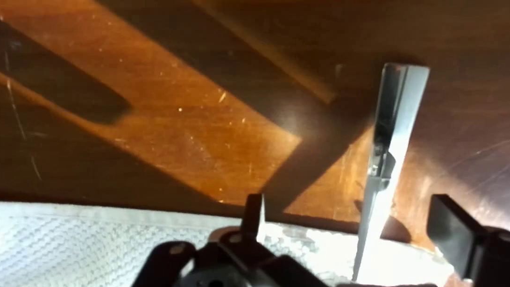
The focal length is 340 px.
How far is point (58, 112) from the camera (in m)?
0.15
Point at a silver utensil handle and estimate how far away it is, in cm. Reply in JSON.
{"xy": [395, 130], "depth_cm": 15.5}
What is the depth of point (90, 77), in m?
0.15
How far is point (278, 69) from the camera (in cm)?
14.4
